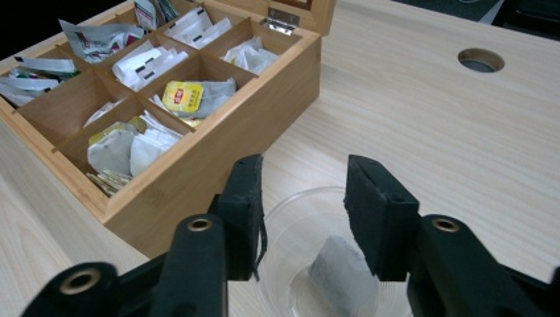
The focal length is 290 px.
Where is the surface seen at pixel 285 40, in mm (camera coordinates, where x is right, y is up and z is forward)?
(6, 114, 278)

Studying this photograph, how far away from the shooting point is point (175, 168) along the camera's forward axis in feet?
0.623

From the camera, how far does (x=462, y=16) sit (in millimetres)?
1538

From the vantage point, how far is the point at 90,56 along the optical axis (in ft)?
0.954

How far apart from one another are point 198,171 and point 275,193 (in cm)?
7.3

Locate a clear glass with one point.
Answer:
[291,231]

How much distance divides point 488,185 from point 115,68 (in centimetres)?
34.8

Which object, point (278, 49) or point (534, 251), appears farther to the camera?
point (278, 49)

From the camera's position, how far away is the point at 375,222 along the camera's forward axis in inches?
3.04

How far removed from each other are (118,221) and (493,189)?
0.283 m

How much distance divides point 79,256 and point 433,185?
299 millimetres

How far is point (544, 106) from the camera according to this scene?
28.9 cm

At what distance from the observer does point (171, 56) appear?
0.279m

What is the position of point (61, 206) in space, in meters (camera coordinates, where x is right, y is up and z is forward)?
(-0.200, -0.045, 0.261)

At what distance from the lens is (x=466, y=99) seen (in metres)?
0.303

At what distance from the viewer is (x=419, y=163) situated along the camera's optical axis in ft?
0.850

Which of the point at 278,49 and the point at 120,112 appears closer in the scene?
the point at 120,112
